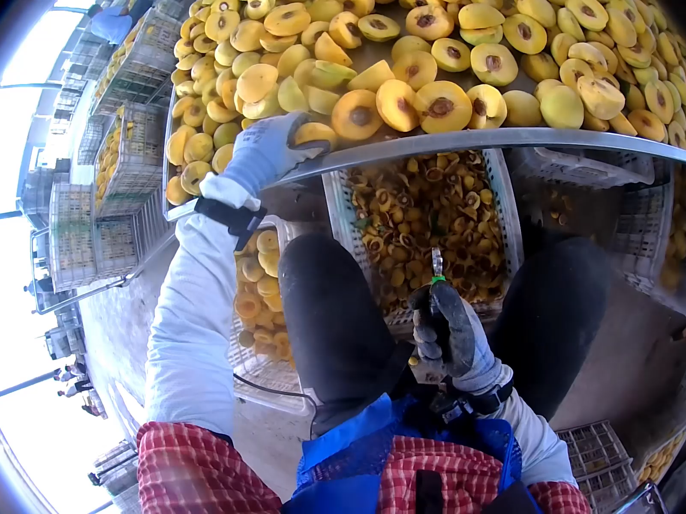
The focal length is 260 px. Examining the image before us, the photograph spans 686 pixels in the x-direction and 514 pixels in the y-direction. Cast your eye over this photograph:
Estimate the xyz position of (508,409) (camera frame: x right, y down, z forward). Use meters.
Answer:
(0.195, 0.180, 0.227)

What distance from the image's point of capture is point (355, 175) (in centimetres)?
58.4

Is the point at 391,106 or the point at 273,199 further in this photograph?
the point at 273,199

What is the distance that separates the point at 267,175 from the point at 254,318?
0.606 meters

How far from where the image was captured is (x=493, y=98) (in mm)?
232

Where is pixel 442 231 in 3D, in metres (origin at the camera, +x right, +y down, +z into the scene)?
(0.214, -0.057, 0.543)

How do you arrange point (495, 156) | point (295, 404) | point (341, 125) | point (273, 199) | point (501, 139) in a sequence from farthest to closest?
point (273, 199) → point (295, 404) → point (495, 156) → point (341, 125) → point (501, 139)

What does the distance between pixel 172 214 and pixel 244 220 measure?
11.78 inches

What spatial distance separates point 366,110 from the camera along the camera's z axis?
31.6 centimetres

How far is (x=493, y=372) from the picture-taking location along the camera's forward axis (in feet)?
0.774

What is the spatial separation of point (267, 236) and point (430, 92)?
0.513 metres

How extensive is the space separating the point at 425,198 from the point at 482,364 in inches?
16.05

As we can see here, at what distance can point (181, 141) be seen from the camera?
1.399ft

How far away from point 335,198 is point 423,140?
0.271 meters

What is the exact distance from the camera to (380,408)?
0.880 ft

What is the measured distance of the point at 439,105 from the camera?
0.276 meters

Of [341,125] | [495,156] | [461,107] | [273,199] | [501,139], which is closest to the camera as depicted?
[501,139]

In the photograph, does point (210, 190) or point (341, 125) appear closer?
point (210, 190)

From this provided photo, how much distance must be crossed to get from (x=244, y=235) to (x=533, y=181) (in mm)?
717

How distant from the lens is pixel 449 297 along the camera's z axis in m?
0.253

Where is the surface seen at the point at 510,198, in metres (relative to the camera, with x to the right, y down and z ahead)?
(0.293, -0.106, 0.388)

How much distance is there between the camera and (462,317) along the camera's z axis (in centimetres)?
24.5

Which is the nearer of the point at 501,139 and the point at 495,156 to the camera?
the point at 501,139
